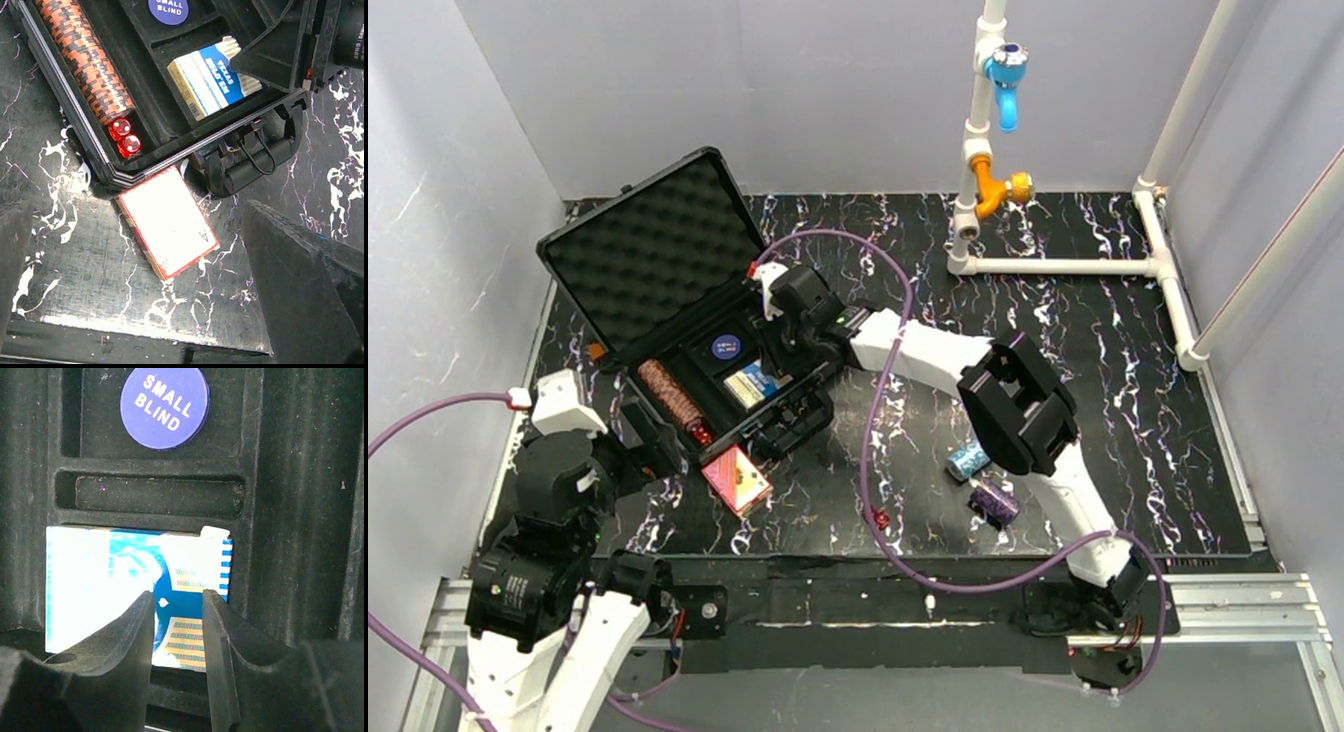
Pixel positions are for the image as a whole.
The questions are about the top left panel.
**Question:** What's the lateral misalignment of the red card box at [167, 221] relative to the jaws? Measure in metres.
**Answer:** Right: 0.027 metres.

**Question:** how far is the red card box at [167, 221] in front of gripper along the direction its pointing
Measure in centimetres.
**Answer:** 9.9 centimetres.

